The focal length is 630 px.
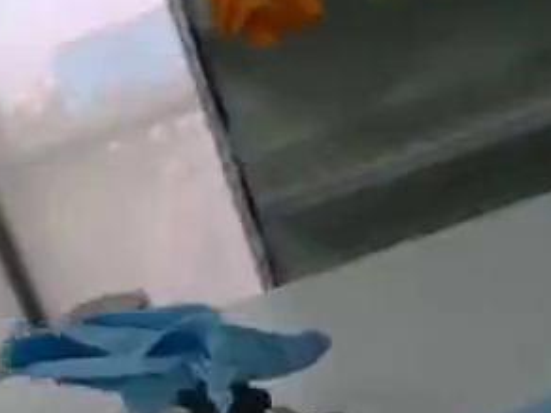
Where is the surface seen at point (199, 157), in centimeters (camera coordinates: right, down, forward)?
(-21.3, -13.3, 169.9)

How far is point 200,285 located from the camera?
5.880ft

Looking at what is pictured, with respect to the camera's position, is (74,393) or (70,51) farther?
(70,51)

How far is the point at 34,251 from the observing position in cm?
173.2

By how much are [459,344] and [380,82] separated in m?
1.14

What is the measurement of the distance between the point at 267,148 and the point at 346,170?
1.191ft

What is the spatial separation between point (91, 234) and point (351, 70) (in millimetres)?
833

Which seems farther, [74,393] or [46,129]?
[46,129]

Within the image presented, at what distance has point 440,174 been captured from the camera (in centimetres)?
156.6

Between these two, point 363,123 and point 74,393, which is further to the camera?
point 363,123

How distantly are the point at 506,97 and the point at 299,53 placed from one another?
0.45 meters

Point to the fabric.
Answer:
(153, 353)

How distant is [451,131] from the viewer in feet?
4.02

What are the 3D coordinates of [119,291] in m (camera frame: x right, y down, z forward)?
(-0.460, 0.249, 1.781)

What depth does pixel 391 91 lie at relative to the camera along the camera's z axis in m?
1.54

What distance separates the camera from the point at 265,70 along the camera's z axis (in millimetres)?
1484

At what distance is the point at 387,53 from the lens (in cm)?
151.7

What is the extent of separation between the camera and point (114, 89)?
1.64 m
